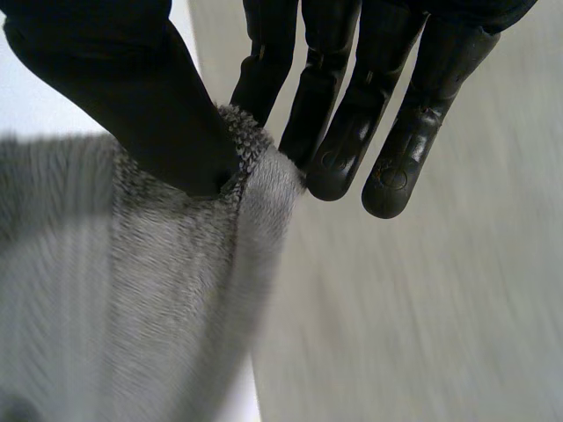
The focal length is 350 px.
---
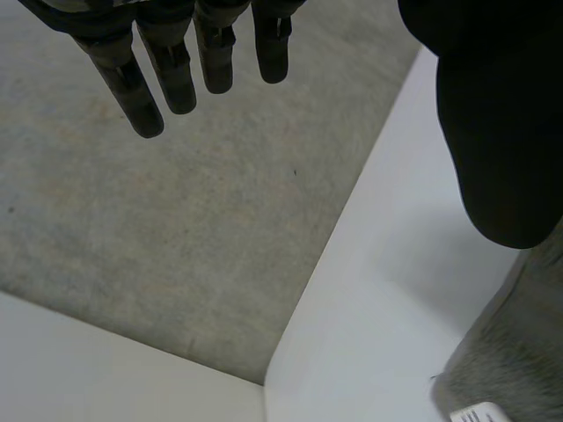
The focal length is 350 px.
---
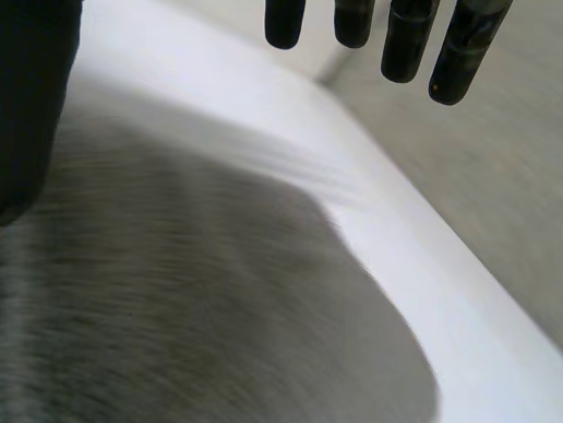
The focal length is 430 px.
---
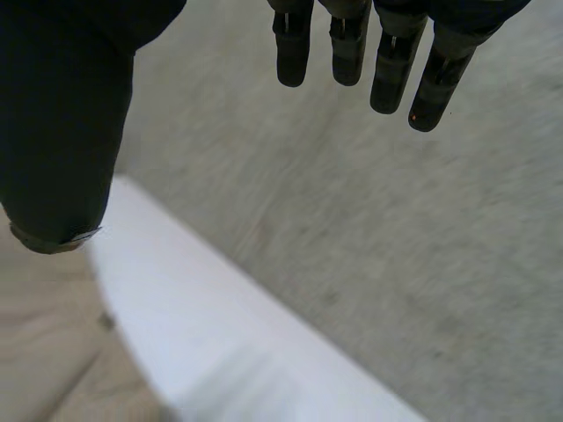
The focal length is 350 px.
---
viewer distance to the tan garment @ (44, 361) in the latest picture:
303 millimetres.
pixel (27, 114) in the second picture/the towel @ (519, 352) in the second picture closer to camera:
The towel @ (519, 352) in the second picture.
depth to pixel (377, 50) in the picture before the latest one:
829 millimetres.
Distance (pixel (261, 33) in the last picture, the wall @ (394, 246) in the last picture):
500 millimetres.
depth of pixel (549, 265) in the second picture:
189 millimetres.
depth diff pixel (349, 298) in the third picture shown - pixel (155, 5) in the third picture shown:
-241 millimetres.
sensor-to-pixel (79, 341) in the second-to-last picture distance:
171 millimetres.
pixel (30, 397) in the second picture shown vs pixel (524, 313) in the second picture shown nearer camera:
Pixel (524, 313) in the second picture shown.
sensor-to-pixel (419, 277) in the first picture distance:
575 millimetres.
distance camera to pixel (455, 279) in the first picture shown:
559 millimetres.
